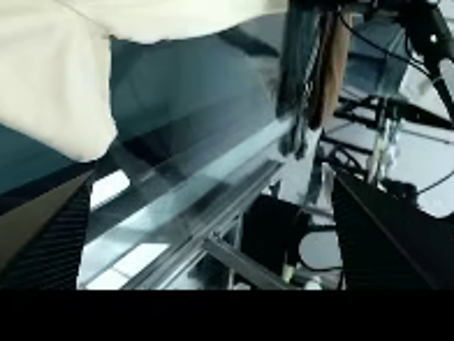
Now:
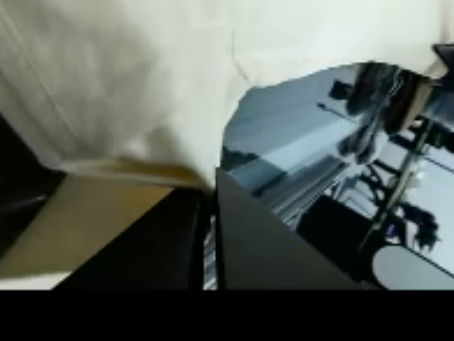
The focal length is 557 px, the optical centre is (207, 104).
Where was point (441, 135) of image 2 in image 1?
[396, 108]
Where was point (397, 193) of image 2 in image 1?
[373, 173]
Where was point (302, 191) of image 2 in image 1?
[241, 196]
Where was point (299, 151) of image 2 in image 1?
[225, 169]
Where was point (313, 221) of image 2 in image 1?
[256, 217]
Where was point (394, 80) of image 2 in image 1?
[305, 89]
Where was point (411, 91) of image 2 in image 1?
[320, 95]
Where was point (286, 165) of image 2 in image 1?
[215, 182]
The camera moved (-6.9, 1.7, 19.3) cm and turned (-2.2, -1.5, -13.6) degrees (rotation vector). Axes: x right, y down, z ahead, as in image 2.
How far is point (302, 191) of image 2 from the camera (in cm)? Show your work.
Match in image 1: (241, 196)
Lens distortion: small
Without the rotation = (241, 196) rotated by (2.2, 1.5, 13.6) degrees = (235, 182)
Disparity in x = 235 - 302 = -67 px
Pixels from centre = 235 - 207 = 28 px
Depth = (focal length × move right - pixels from centre × move ahead) / disparity = (557 × (-6.9) - 28 × 19.3) / (-67) = (-3843.3 - 540.4) / (-67) = -4383.7 / (-67) = 65.4 cm
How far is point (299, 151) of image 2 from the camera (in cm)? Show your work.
Match in image 1: (225, 169)
Lens distortion: small
Without the rotation = (225, 169) rotated by (2.2, 1.5, 13.6) degrees = (226, 152)
Disparity in x = 226 - 299 = -73 px
Pixels from centre = 226 - 207 = 19 px
Depth = (focal length × move right - pixels from centre × move ahead) / disparity = (557 × (-6.9) - 19 × 19.3) / (-73) = (-3843.3 - 366.7) / (-73) = -4210 / (-73) = 57.7 cm
